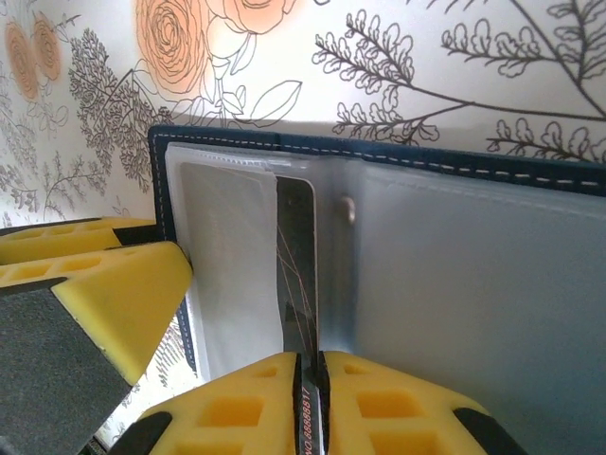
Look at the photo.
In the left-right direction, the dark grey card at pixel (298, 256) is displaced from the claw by 0.3 centimetres to the left.
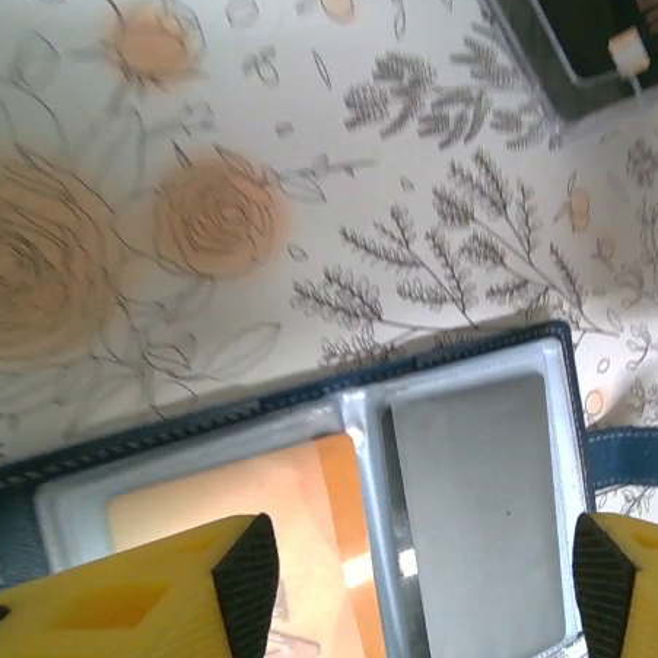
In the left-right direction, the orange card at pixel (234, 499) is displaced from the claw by 4.1 centimetres to the left.
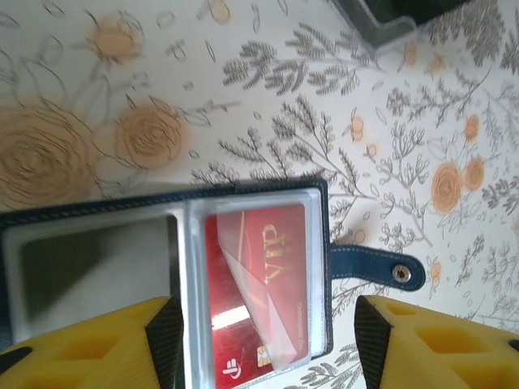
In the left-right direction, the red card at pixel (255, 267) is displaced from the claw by 0.5 centimetres to the left.
